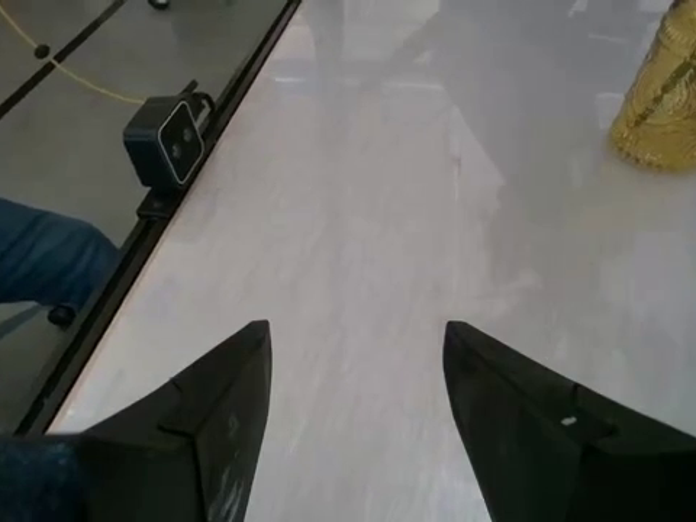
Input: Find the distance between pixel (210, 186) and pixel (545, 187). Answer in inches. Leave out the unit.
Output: 8.9
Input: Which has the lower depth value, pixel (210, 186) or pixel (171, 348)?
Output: pixel (171, 348)
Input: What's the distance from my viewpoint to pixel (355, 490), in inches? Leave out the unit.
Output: 7.8
